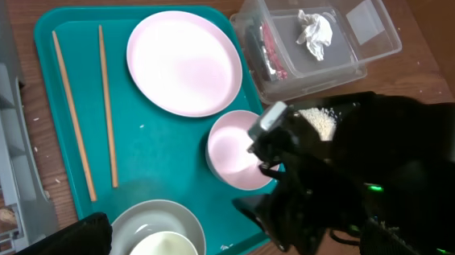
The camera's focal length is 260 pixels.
Estimate how far from the lens the smaller dish @ (233, 164) is.
a. 626 millimeters b. 951 millimeters c. 1446 millimeters d. 411 millimeters
Answer: d
sideways offset the smaller dish @ (233, 164) vs gripper
In mm, please. No need to be exact.
Answer: left 6 millimeters
